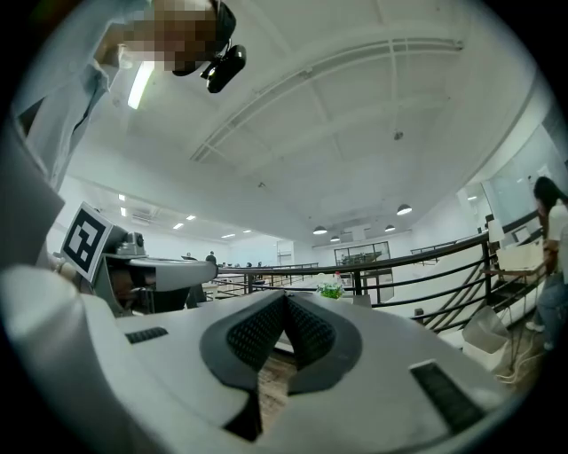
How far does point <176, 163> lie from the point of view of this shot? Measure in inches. 93.1 inches
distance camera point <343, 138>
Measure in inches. 100.7 inches
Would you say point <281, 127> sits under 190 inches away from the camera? Yes
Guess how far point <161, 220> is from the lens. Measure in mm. 5139 millimetres
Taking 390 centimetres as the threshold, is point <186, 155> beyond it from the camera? No
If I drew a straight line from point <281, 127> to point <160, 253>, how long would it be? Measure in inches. 283.7 inches
